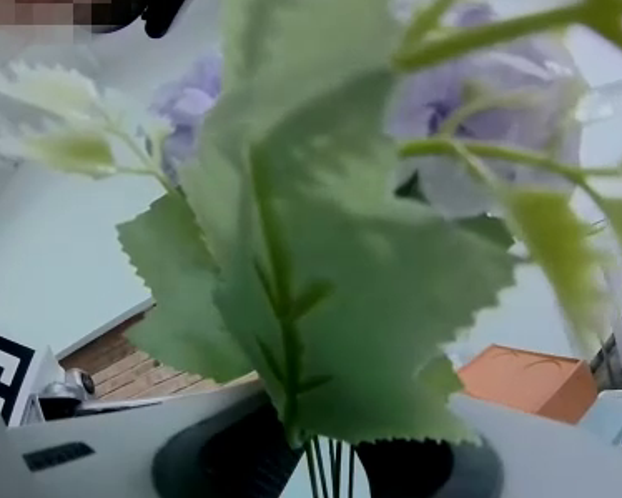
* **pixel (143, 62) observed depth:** 118.8 centimetres.
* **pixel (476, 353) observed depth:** 49.8 centimetres.
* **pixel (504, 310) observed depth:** 47.3 centimetres.
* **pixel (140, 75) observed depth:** 116.1 centimetres.
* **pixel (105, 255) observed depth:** 94.7 centimetres.
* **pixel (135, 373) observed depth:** 95.8 centimetres.
